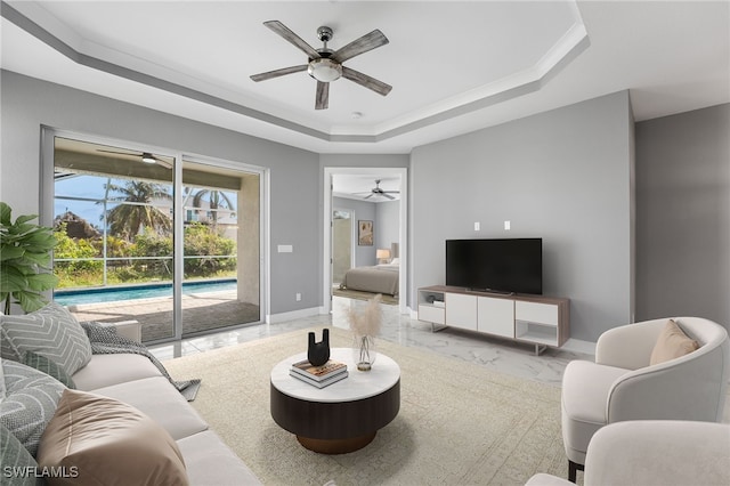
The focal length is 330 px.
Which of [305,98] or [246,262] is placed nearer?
[305,98]

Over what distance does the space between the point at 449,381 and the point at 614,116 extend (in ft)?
9.91

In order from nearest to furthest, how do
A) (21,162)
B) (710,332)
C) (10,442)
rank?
(10,442) < (710,332) < (21,162)

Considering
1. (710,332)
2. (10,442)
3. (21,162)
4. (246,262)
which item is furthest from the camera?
(246,262)

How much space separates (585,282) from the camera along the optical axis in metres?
3.52

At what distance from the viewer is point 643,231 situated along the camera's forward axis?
392cm

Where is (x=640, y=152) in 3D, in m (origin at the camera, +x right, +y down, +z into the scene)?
(3.28, -1.08, 3.99)

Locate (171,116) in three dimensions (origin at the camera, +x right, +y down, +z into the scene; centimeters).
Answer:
(-226, -147, 392)

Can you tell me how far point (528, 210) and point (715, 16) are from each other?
2.12 m

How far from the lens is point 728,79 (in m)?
3.00

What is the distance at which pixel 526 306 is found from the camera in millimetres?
3525

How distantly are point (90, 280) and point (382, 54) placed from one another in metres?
3.77

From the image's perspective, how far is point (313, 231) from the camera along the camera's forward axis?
546 centimetres

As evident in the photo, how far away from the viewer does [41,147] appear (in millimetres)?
3172

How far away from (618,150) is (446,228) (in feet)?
6.94

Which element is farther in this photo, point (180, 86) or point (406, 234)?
point (406, 234)

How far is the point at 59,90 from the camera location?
3.19 meters

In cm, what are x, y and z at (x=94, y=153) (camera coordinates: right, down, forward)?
(-288, -95, 357)

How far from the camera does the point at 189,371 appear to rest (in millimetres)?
2975

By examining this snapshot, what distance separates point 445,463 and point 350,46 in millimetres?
2644

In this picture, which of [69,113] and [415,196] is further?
[415,196]

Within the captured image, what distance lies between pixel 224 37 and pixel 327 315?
13.0 feet

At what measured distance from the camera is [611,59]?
270 cm
